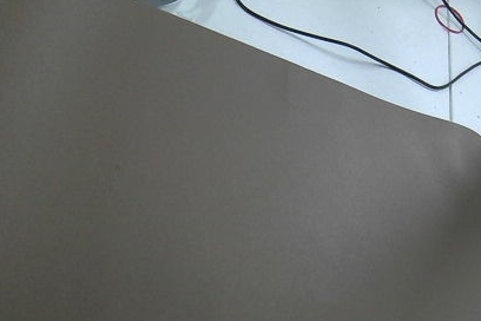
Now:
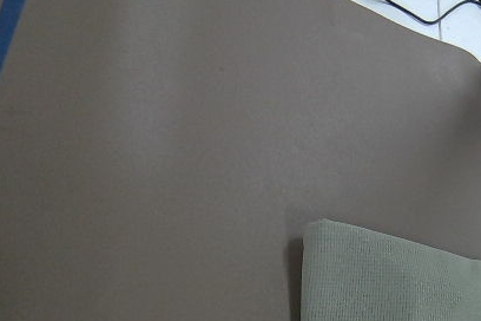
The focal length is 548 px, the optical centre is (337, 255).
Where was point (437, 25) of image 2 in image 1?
[448, 89]
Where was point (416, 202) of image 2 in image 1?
out of view
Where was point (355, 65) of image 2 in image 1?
[313, 152]
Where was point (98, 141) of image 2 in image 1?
out of view
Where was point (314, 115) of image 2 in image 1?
[247, 221]
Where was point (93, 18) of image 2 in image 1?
out of view
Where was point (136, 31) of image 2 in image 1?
out of view
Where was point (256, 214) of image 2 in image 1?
out of view
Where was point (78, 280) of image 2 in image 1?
out of view
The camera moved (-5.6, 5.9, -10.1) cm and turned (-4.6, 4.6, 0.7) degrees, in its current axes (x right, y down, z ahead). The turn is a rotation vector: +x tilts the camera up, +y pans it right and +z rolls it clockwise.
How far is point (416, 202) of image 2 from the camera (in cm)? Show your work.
Same point in image 1: out of view, so can't triangulate
Estimated depth ≈ 41.2 cm
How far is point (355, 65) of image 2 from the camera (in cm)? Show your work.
Same point in image 1: (313, 152)
Lens distortion: small
Corrected for the turn = (313, 152) rotated by (4.6, -4.6, -0.7) degrees = (266, 105)
Disparity in x = 266 - 355 = -89 px
Pixels from centre = 266 - 337 = -71 px
Depth = (focal length * move right - pixels from centre * move ahead) / disparity = (548 * (-5.6) - (-71) * (-10.1)) / (-89) = (-3068.8 - 717.1) / (-89) = -3785.9 / (-89) = 42.5 cm
